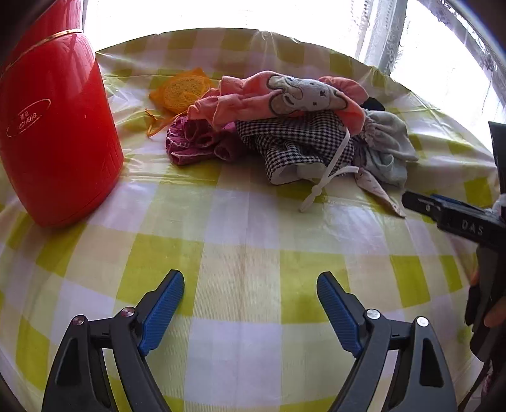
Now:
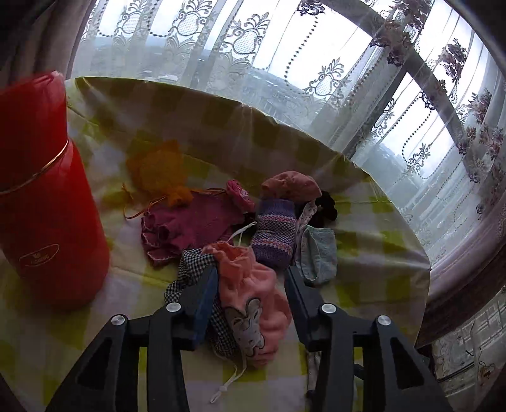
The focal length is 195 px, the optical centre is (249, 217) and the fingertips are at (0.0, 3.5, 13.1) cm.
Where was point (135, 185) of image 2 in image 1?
[159, 110]
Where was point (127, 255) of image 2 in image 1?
[147, 164]
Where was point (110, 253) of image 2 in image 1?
[126, 164]
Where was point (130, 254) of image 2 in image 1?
[151, 162]
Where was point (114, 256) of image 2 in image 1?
[131, 166]
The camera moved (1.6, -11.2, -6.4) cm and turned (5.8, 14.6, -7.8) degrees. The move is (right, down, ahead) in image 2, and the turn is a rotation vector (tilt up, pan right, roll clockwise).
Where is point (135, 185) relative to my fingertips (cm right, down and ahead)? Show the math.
Same point in image 1: (159, 110)
Lens distortion: too large to triangulate
Depth ≈ 29.1 cm
Right of the camera ≈ -19.7 cm
Down from the camera ≈ -5.5 cm
Offset = (right, down, depth) - fingertips = (-19.7, -5.5, 29.1) - (0.0, 3.5, 13.1) = (-19.7, -9.0, 16.0) cm
Is that point where the fingertips would close? no
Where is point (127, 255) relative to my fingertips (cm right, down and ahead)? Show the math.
Same point in image 1: (147, 164)
Lens distortion: too large to triangulate
Depth ≈ 22.5 cm
Right of the camera ≈ -16.7 cm
Down from the camera ≈ 5.1 cm
Offset = (right, down, depth) - fingertips = (-16.7, 5.1, 22.5) - (0.0, 3.5, 13.1) = (-16.7, 1.6, 9.4) cm
Is that point where the fingertips would close? no
